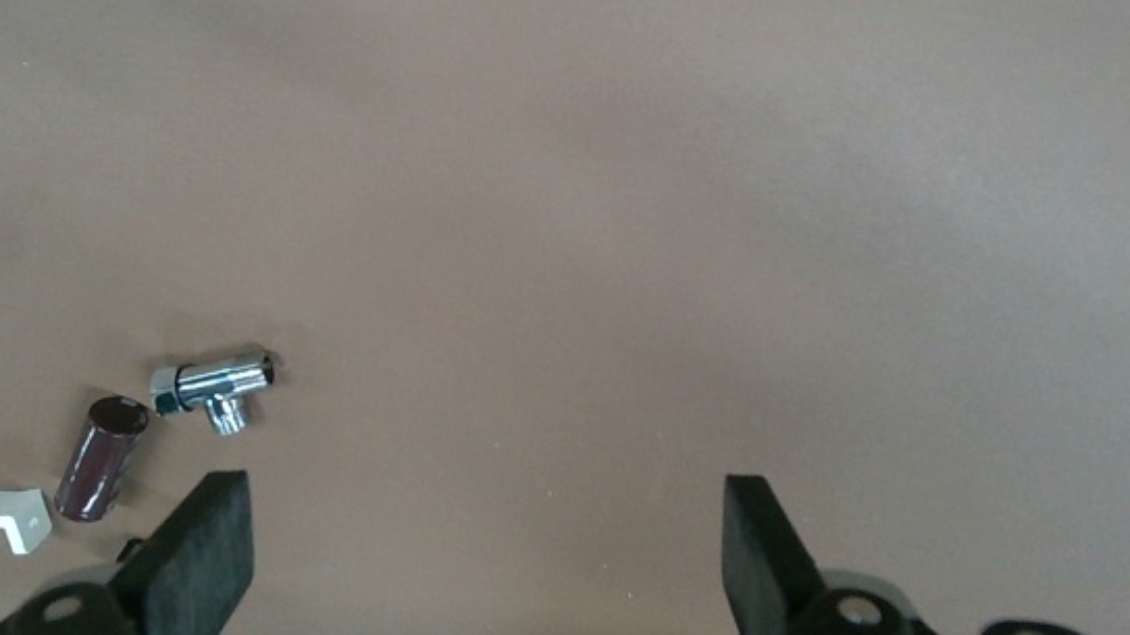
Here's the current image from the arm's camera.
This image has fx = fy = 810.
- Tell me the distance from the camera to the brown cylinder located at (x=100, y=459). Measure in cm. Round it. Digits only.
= 41
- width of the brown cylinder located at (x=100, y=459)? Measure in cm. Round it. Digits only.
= 3
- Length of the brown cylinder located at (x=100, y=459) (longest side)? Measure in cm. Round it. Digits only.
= 7
